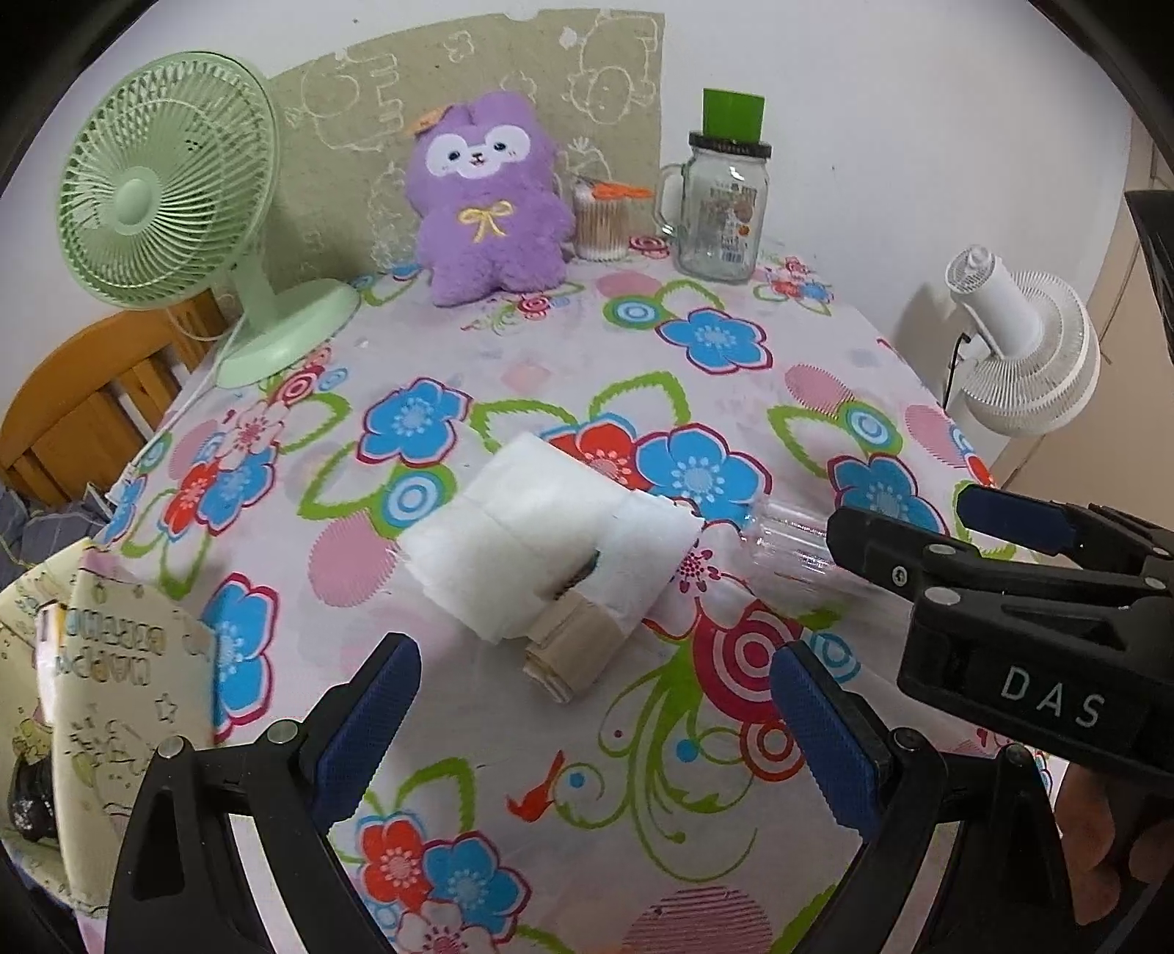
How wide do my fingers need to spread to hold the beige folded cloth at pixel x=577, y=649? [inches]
1.4
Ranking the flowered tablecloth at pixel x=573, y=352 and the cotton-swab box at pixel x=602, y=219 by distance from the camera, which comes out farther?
cotton-swab box
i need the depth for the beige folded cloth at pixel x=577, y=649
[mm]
154
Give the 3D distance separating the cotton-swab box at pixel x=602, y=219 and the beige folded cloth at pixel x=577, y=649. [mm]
382
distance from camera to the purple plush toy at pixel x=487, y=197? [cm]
29.0
